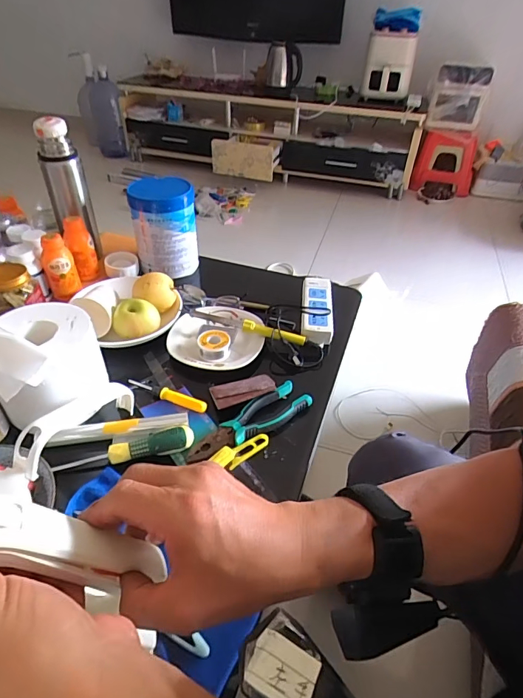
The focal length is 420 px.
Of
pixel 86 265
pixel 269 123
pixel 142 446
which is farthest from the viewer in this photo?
pixel 269 123

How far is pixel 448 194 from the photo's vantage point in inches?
85.43

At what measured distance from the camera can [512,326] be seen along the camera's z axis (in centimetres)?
89.6

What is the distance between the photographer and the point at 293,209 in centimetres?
211.8

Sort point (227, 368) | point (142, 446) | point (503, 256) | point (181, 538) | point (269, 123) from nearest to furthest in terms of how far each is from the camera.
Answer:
point (181, 538)
point (142, 446)
point (227, 368)
point (503, 256)
point (269, 123)

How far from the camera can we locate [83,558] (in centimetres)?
24.2

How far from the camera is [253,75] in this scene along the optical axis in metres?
2.154

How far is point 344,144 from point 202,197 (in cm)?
82.0

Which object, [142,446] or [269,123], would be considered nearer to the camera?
[142,446]

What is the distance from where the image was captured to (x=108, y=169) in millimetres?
2128

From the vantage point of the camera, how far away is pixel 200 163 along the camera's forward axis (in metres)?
2.290

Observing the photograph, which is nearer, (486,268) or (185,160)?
(486,268)

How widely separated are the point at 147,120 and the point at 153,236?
68.21 inches

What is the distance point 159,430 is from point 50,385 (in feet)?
0.487

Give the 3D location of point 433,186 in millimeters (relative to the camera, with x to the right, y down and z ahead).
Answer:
(892, -842, 2160)

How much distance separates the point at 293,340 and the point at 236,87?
6.804 feet

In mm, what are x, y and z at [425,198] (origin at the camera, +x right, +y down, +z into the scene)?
(845, -776, 2149)

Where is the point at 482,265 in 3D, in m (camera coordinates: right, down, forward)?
(1.041, -0.396, 1.964)

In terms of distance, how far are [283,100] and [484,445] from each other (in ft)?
5.985

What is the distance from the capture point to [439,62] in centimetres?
189.0

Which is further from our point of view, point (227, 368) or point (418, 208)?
point (418, 208)

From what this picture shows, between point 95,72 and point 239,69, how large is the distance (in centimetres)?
72.4

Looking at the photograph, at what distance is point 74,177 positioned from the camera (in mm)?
774
